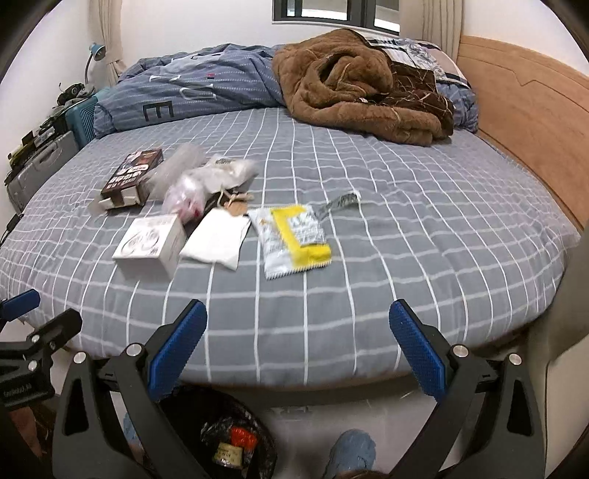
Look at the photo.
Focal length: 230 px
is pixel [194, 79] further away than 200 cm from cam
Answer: no
